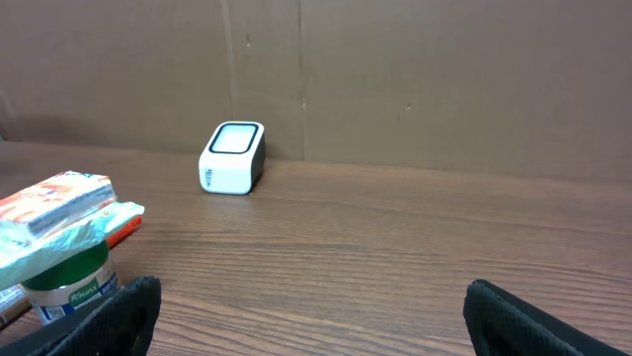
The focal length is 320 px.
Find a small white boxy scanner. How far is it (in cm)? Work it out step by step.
Position in the image: (233, 154)
Edges: (199, 158), (265, 158)
Apparent size = 265 - 199 = 66 px
Physical size ≈ 11.1 cm
Depth = focal length · physical size / apparent size = 320 · 11.1 / 66 = 53.8 cm
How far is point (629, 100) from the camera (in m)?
0.488
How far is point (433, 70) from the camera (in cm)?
53.3
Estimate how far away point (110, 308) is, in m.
0.074
